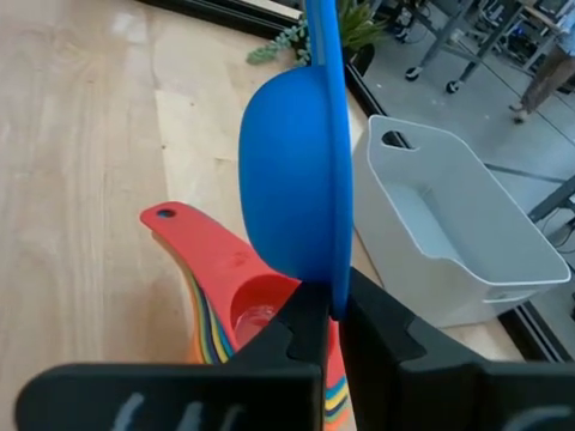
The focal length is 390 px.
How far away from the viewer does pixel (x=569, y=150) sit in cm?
Approx. 392.7 cm
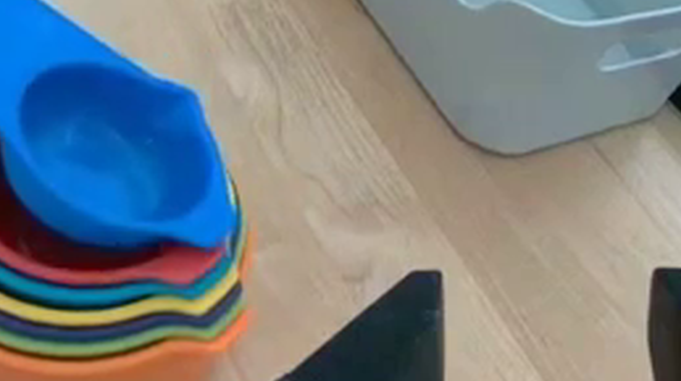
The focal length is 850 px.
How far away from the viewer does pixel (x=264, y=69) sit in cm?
Approx. 36.3 cm
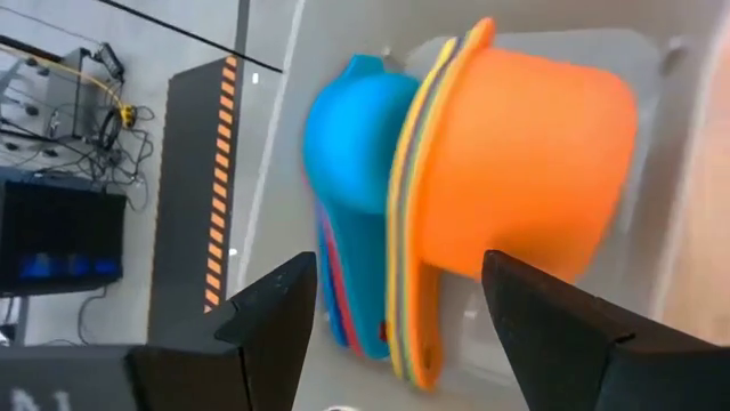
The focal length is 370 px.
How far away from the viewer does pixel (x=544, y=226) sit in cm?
Approx. 10.5 cm
